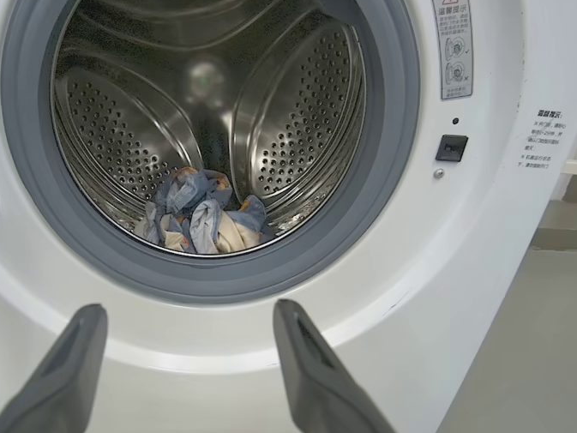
How much distance separates the camera from pixel x=45, y=215? Answer in centimeters. Answer in JSON. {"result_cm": 32.0}
How much distance separates the camera from the drum @ x=204, y=70? Answer in centimeters. Answer in JSON. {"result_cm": 62.0}
How much distance separates the camera from pixel x=225, y=415? Answer in centimeters. Answer in JSON. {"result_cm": 44.3}
